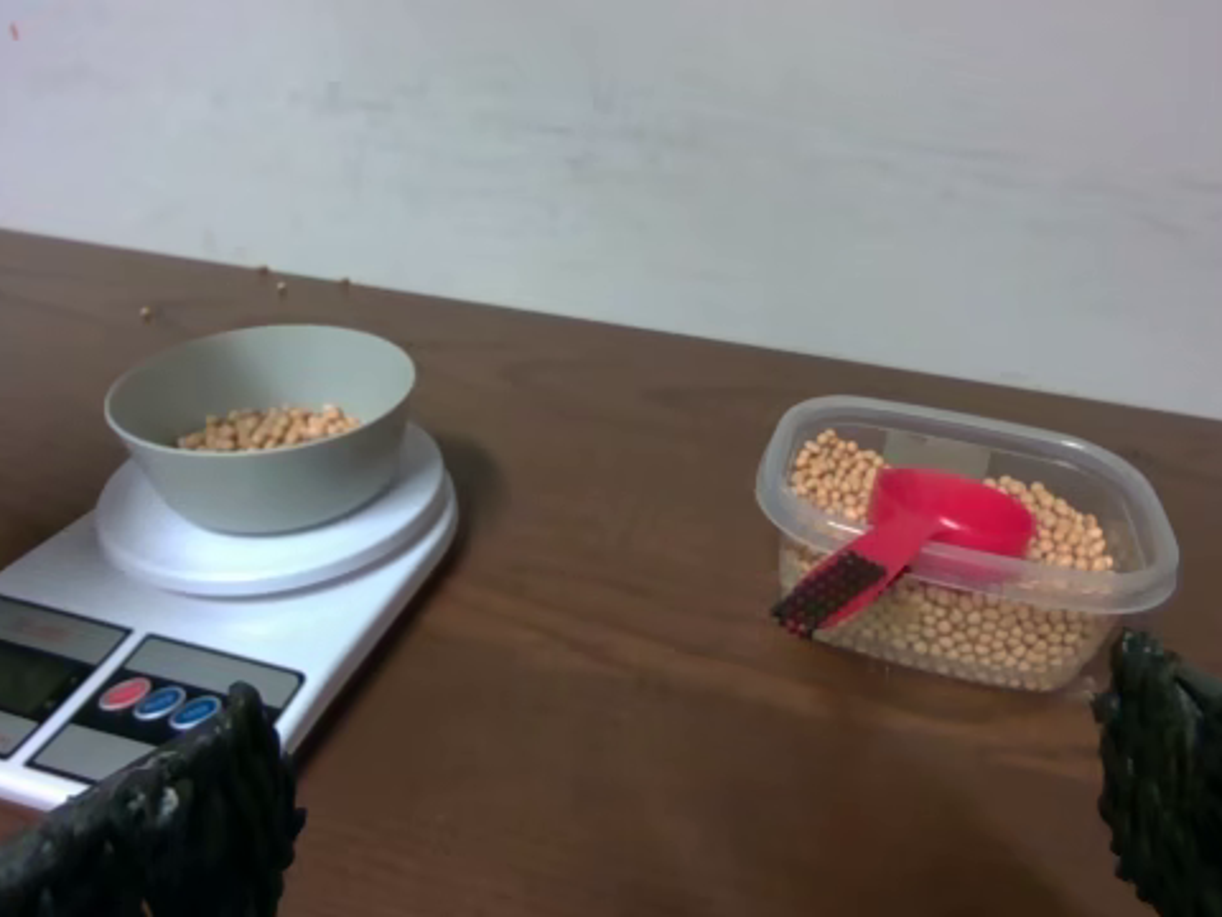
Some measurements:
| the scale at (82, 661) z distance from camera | 294 millimeters |
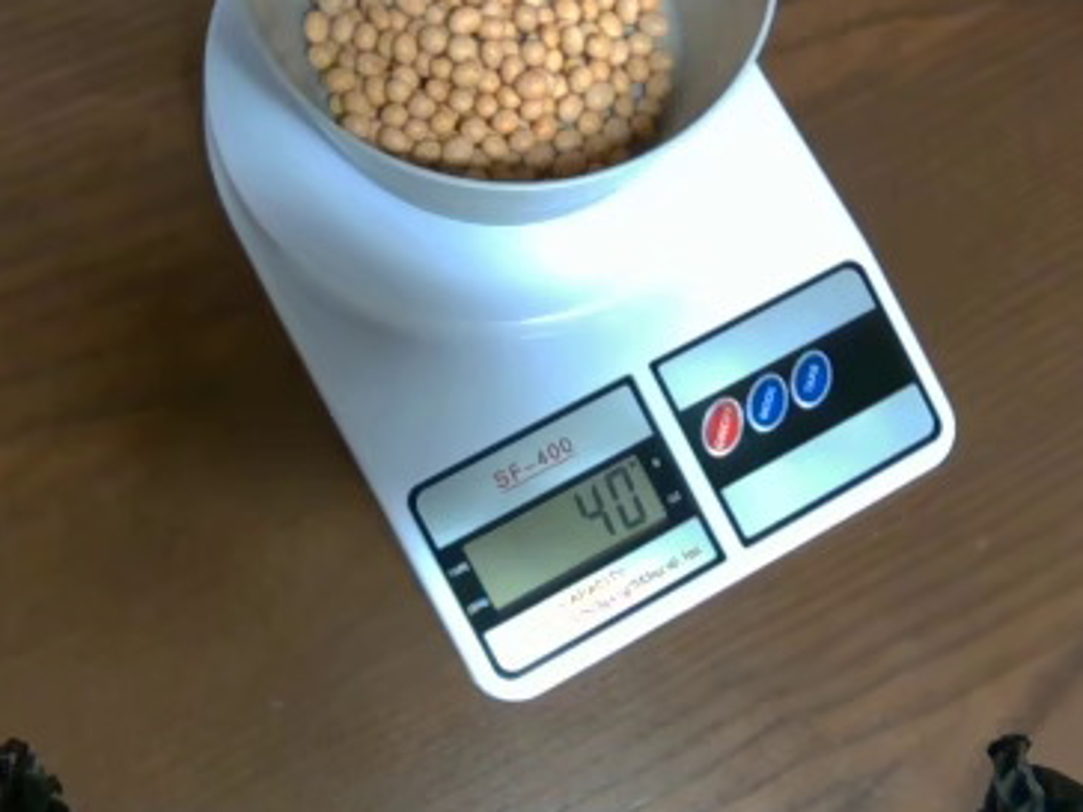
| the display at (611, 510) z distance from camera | 254 millimeters |
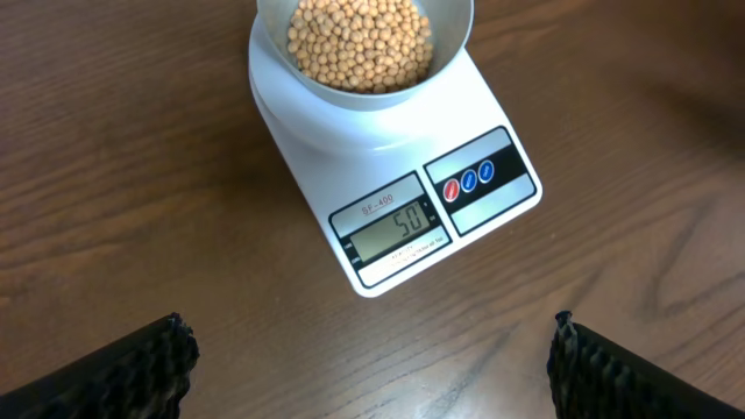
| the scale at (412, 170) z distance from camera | 257 millimeters |
